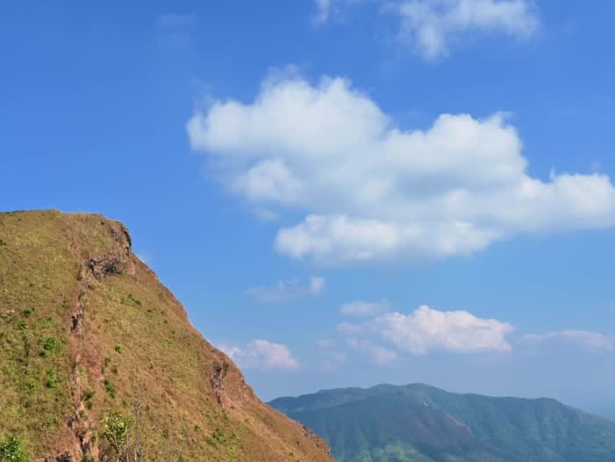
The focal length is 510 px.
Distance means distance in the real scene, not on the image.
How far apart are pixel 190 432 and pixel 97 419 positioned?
14.2 metres

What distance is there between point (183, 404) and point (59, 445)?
26.5 metres

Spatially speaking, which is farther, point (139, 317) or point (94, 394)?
point (139, 317)

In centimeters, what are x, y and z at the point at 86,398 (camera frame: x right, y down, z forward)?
(-1980, 1518, 4712)

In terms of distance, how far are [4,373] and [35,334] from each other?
692 cm

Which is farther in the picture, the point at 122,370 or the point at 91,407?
the point at 122,370

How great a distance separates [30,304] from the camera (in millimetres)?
50751

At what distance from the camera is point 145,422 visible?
5279 centimetres

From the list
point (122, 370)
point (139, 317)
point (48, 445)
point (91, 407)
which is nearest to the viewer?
point (48, 445)

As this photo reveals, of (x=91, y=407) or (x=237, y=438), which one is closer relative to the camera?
(x=91, y=407)

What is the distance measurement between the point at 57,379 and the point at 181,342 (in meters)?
34.6

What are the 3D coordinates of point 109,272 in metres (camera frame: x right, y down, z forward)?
(-30.81, 6.69, 82.27)

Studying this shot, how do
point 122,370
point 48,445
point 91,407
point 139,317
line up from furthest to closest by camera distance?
point 139,317
point 122,370
point 91,407
point 48,445

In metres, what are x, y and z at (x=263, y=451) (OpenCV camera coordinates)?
(-5.82, 29.93, 68.49)

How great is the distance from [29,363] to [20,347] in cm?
199

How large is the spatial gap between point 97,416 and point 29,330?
32.0 ft

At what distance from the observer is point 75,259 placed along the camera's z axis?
68079mm

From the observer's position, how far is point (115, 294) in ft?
248

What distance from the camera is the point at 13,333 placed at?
4542cm

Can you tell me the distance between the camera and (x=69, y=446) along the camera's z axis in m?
38.5

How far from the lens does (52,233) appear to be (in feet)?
231

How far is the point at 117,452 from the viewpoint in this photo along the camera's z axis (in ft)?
46.1

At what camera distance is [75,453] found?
38.7 m
